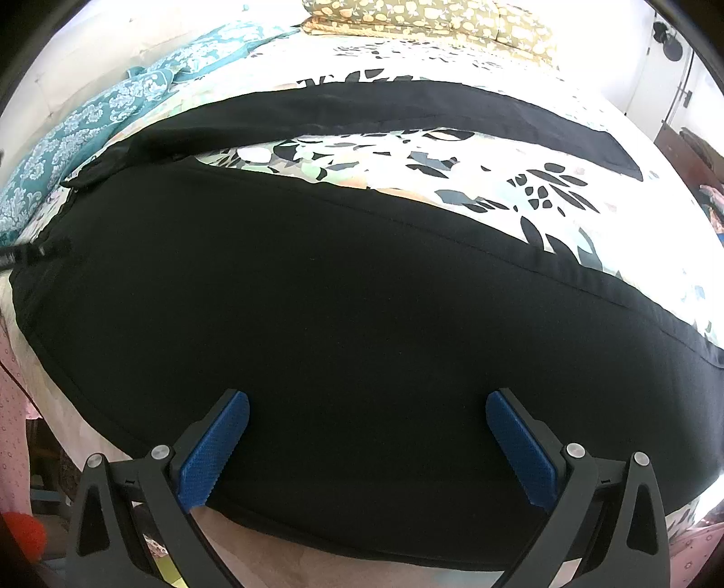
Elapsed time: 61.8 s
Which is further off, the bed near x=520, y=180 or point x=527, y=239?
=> The bed near x=520, y=180
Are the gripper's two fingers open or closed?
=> Open, spread apart
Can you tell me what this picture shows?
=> A gripper with two blue-padded fingers is held in front of a large piece of black fabric with a long strap-like band, spread over a bed with a leafy patterned sheet.
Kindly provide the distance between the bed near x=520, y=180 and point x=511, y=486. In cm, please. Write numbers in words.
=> Twenty-two centimetres
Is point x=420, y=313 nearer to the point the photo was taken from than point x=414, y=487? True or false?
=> False
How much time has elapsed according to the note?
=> The elapsed time is 61.8 s.
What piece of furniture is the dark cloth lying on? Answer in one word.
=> Bed
